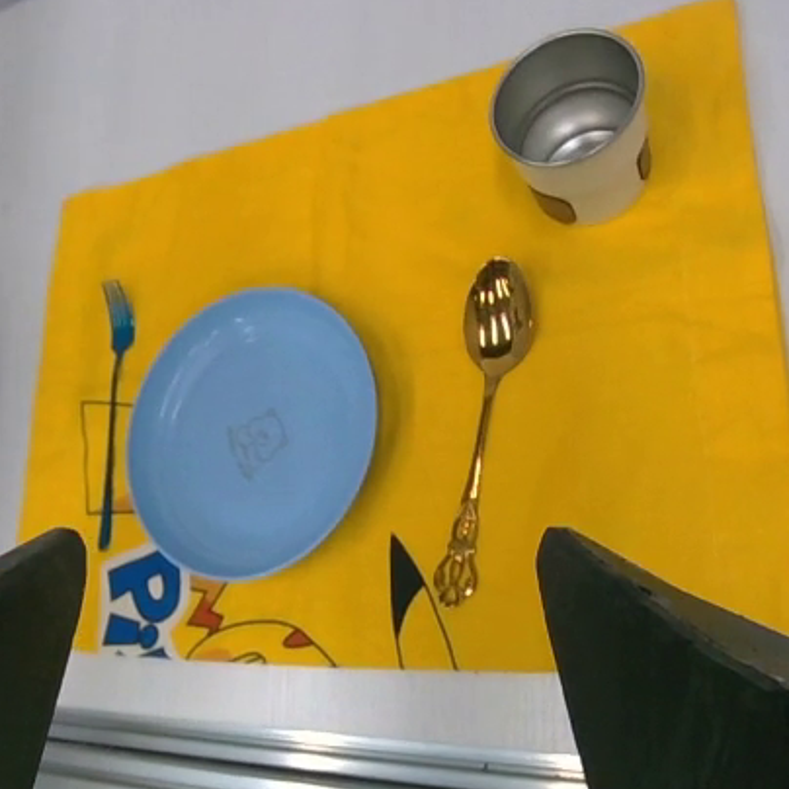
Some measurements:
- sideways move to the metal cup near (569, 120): Right: 14.3 cm.
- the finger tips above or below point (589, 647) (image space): Above.
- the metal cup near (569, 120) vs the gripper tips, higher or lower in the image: Higher.
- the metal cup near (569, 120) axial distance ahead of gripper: 33.8 cm.
